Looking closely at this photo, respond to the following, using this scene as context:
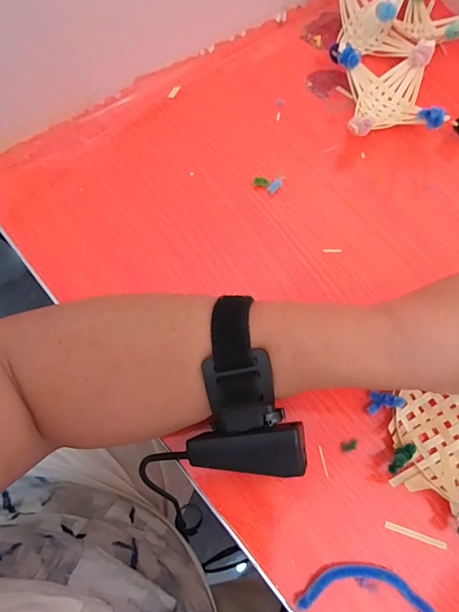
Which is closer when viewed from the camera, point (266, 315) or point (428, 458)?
point (266, 315)

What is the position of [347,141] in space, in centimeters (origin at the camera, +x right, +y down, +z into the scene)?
(10.6, -14.7, 35.2)

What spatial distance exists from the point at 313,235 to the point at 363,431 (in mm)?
158

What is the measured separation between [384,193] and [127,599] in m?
0.371

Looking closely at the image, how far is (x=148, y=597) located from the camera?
0.901 ft

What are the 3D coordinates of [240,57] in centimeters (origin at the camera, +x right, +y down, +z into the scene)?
(1.1, -23.6, 38.5)

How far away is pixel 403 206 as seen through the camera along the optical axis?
0.329 meters

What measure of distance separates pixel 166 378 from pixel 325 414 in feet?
0.413

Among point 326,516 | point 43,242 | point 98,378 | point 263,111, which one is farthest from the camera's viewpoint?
point 263,111

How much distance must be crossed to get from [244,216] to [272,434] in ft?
0.596

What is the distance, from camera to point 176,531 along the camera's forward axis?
15.89 inches

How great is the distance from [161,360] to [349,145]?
0.266 meters

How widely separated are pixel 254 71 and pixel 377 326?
30.0 centimetres

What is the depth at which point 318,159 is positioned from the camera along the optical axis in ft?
1.132

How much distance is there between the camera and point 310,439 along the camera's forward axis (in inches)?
10.33

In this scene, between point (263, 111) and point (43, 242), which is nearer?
point (43, 242)

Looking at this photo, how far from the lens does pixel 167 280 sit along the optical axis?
30.7 centimetres

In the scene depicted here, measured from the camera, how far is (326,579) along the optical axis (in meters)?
0.228

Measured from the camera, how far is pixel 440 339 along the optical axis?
18.8 centimetres

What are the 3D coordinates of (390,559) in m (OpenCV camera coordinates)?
(0.104, 0.163, 0.235)

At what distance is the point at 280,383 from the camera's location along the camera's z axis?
20.4 centimetres

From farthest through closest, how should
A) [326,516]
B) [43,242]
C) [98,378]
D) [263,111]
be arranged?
1. [263,111]
2. [43,242]
3. [326,516]
4. [98,378]

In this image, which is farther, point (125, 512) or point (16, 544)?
point (125, 512)
